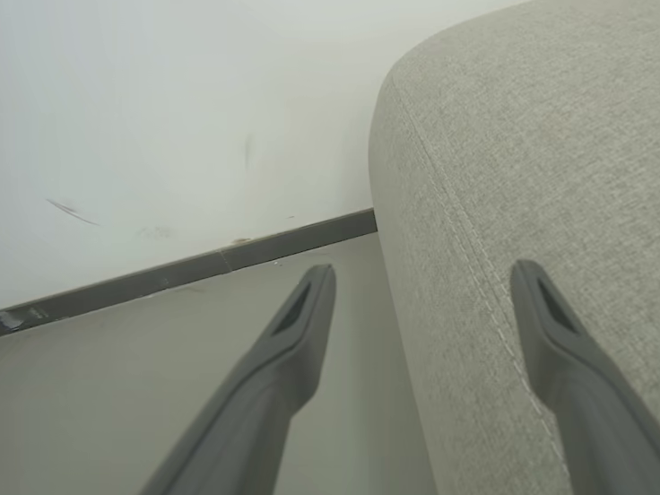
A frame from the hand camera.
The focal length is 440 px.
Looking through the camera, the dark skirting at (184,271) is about 0.758 metres away.
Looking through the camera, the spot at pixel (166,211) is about 0.696 metres away.
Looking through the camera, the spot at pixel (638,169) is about 0.138 metres away.
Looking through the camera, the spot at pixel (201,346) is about 0.648 metres away.
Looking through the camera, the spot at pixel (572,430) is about 0.069 metres away.
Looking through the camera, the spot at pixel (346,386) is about 0.527 metres away.
